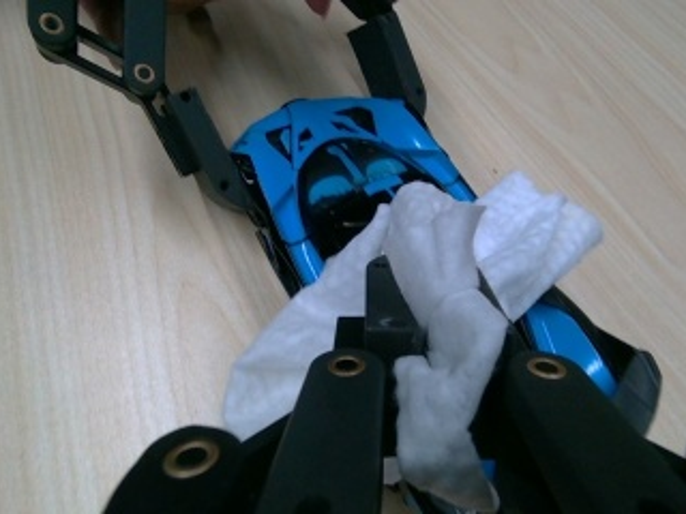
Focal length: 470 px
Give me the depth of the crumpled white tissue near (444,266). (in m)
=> 0.082 metres.
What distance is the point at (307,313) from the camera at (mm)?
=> 97 millimetres.
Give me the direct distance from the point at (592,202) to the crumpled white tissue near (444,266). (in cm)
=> 12.6 centimetres.
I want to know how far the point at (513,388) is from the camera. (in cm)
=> 6.3 centimetres.
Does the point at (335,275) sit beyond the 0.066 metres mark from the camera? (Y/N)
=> Y.
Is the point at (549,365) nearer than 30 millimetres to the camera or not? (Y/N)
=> N.
